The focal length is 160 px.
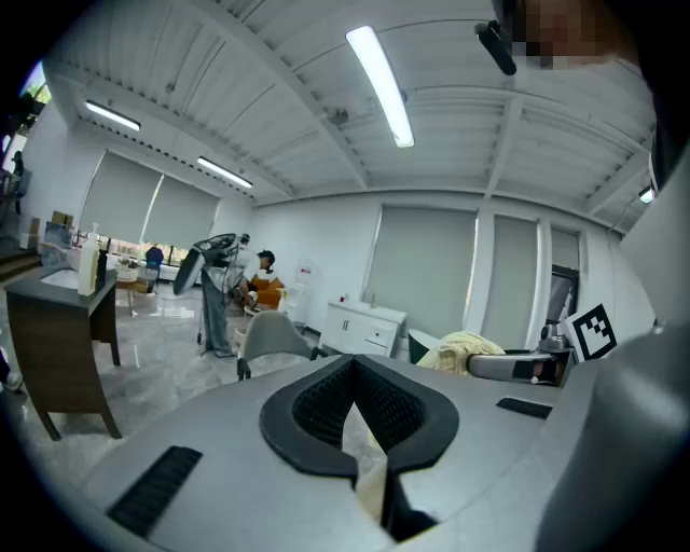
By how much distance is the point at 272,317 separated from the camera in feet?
3.222

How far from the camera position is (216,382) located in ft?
3.325

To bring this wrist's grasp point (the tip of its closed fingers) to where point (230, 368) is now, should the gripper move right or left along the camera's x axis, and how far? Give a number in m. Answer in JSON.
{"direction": "left", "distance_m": 1.165}

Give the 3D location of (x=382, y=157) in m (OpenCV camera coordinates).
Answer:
(0.476, -1.698, 2.031)

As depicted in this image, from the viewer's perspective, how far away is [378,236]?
8.859 ft

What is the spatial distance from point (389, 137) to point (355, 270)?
1.980 m

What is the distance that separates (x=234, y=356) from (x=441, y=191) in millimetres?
3588

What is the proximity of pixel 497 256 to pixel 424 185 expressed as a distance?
146.8cm

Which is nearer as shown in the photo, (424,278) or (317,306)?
(424,278)

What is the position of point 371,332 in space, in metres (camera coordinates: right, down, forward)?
(0.269, 0.687, 1.900)

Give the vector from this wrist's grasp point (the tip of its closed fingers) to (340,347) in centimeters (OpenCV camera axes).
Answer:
(-12.6, 90.0, 194.4)

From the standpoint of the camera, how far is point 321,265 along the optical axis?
300.6 cm

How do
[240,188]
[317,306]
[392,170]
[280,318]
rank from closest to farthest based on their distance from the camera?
[280,318]
[392,170]
[317,306]
[240,188]

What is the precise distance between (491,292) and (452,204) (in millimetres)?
1413

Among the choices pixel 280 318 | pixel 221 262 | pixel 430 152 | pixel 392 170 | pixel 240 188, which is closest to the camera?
pixel 280 318

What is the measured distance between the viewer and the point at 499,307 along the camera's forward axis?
5.645 ft

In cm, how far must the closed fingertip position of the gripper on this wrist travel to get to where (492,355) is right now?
18.1

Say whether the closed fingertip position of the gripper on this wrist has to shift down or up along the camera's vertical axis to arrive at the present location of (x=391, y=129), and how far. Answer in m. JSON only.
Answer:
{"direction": "up", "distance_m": 1.447}

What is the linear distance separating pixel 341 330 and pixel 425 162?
2588mm

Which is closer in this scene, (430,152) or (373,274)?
(430,152)

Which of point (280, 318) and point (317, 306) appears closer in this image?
point (280, 318)

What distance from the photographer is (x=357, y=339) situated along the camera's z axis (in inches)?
77.46

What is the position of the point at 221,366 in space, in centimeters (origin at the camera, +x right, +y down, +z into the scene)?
(-124.9, 88.7, 124.2)

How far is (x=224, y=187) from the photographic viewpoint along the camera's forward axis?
354.4cm

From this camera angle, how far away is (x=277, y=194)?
3820 mm

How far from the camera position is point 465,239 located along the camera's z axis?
2099 mm

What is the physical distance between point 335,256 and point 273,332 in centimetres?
210.6
